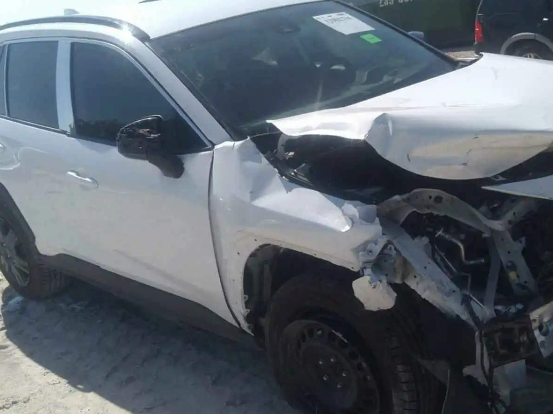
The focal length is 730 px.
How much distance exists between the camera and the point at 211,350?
4344 millimetres

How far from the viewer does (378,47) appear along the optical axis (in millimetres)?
4144

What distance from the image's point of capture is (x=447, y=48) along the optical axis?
1915 cm

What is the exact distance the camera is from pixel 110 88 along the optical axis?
398 cm

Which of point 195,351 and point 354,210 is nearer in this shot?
point 354,210

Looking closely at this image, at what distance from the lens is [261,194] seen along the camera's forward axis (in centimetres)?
306

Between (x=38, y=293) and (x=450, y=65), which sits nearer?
(x=450, y=65)

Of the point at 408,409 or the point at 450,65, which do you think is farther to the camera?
the point at 450,65

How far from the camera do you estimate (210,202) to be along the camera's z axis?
328 cm

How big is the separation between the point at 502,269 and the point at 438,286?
242 millimetres

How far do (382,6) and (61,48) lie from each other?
17.8 metres

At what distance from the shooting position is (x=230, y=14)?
4079 mm

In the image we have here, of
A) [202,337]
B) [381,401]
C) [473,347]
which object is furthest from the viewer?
[202,337]

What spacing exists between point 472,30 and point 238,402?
17.1 meters

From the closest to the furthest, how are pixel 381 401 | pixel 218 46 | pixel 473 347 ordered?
pixel 473 347, pixel 381 401, pixel 218 46

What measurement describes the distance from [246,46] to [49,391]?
7.35ft

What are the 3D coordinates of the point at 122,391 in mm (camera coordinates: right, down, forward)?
(-846, 1021, 4139)

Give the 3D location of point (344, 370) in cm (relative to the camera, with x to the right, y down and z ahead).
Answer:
(28, 68, 305)

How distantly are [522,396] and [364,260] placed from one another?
0.74 meters

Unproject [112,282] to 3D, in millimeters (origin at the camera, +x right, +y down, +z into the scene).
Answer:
(-926, 431, 4258)

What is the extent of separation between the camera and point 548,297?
8.10 ft

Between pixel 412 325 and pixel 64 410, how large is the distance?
2.22 m

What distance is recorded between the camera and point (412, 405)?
9.30 feet
